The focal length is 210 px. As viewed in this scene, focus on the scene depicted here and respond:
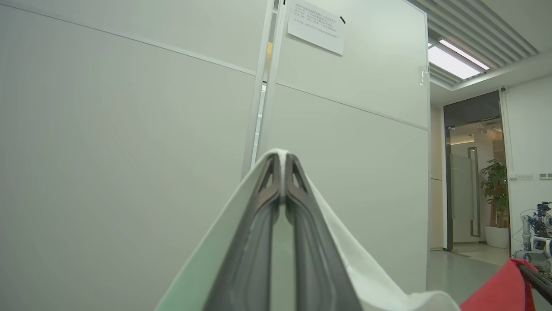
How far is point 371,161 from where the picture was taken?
1.009 meters

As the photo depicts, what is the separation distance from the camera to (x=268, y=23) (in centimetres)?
85.5

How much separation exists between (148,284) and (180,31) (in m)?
0.841

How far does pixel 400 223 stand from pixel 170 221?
3.463ft

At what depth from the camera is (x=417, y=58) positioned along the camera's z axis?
1.220 meters

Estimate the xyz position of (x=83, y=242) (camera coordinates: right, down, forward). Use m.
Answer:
(-0.560, 0.276, 0.580)

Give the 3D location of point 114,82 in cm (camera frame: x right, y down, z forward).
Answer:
(-50.9, -20.7, 64.2)

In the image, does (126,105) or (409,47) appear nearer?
(126,105)

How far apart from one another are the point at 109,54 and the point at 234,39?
1.372 ft

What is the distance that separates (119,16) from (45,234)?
0.695m

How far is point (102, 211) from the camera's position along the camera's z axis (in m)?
0.607

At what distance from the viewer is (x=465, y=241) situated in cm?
330.5

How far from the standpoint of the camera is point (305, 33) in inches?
36.00

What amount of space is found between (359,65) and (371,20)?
29.2 centimetres

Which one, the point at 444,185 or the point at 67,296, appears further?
the point at 444,185

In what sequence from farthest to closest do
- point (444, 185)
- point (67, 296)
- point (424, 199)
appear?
point (444, 185)
point (424, 199)
point (67, 296)

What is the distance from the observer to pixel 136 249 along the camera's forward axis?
0.631 meters

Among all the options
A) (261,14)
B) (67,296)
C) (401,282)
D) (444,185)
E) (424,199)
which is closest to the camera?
(67,296)

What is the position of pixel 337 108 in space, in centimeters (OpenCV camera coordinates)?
(28.3, -18.1, 96.1)

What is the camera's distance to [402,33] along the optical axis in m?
1.184

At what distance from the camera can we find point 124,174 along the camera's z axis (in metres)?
0.638

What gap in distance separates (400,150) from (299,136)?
60.2 centimetres

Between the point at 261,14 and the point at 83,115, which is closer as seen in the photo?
the point at 83,115
